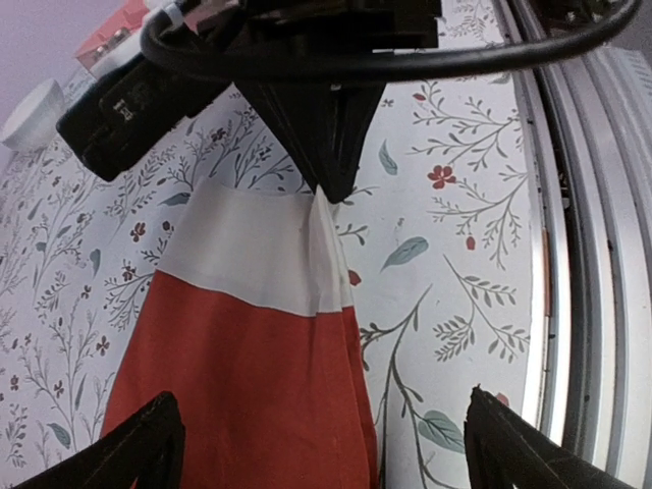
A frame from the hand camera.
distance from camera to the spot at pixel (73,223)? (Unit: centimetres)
Roughly 28.0cm.

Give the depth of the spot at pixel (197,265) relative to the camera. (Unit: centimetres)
Roughly 21.9cm.

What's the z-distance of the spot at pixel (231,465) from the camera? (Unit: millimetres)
Roughly 151mm.

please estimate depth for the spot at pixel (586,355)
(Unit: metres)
Roughly 0.154m.

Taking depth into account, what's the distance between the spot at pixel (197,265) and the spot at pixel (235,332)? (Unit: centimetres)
Roughly 5.8cm.

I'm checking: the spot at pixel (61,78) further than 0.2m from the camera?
Yep.

